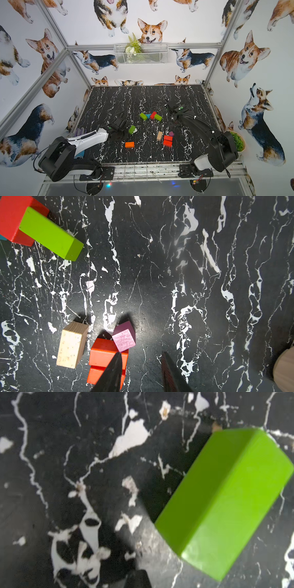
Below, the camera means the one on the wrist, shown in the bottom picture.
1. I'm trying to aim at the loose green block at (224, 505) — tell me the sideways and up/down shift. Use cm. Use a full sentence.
In its own frame, the gripper should go toward the loose green block at (224, 505) by 3.6 cm right and 4.7 cm up.
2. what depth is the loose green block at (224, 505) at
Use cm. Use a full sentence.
From where the picture was taken, the loose green block at (224, 505) is about 7.3 cm away.
